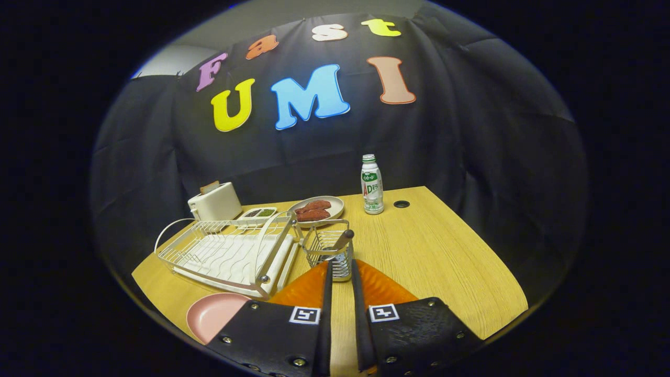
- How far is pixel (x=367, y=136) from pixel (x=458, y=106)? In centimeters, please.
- 47.1 cm
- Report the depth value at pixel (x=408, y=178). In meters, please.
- 0.688 m
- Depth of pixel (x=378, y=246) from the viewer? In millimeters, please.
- 350 mm
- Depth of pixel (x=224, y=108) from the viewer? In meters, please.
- 0.641 m
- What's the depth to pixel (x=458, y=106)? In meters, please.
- 0.522 m
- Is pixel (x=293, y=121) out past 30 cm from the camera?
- yes
